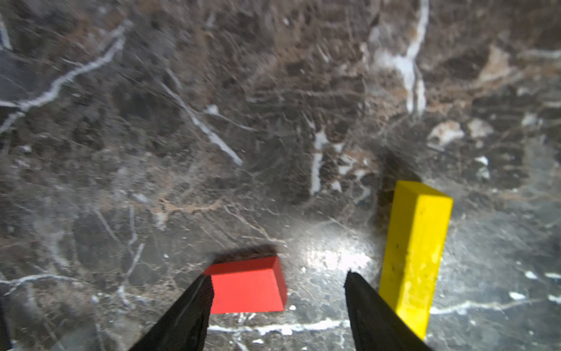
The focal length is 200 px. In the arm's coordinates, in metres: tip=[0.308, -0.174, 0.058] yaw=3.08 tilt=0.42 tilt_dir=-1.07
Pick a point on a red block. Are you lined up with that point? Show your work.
Red block: pixel (248, 283)
Where the gripper would land: (290, 239)
Offset right in the picture ≈ -0.027 m
Offset up in the picture ≈ -0.025 m
Picture right, in the arm's axes = (cos(yaw), sin(yaw)) = (cos(3.08), sin(3.08)) = (-0.998, 0.062)
Picture up, in the arm's axes = (-sin(yaw), cos(yaw)) = (-0.062, -0.998)
Move = offset right × picture right + offset up × picture up = -0.027 × (-0.998, 0.062) + (-0.025) × (-0.062, -0.998) = (0.028, 0.023) m
Target = tip + move = (0.308, -0.174) + (0.028, 0.023) = (0.336, -0.151) m
Length of the move = √(0.028² + 0.023²) = 0.036 m
Lined up (within 0.02 m)? 0.036 ≥ 0.02, so no
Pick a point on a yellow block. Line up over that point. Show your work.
Yellow block: pixel (421, 208)
Where the gripper would land: (290, 239)
Offset right in the picture ≈ 0.064 m
Offset up in the picture ≈ 0.035 m
Picture right, in the arm's axes = (cos(yaw), sin(yaw)) = (cos(3.08), sin(3.08)) = (-0.998, 0.062)
Picture up, in the arm's axes = (-sin(yaw), cos(yaw)) = (-0.062, -0.998)
Move = offset right × picture right + offset up × picture up = 0.064 × (-0.998, 0.062) + 0.035 × (-0.062, -0.998) = (-0.066, -0.031) m
Target = tip + move = (0.308, -0.174) + (-0.066, -0.031) = (0.242, -0.205) m
Length of the move = √((-0.066)² + (-0.031)²) = 0.073 m
Lined up already (within 0.02 m)? 0.073 ≥ 0.02, so no
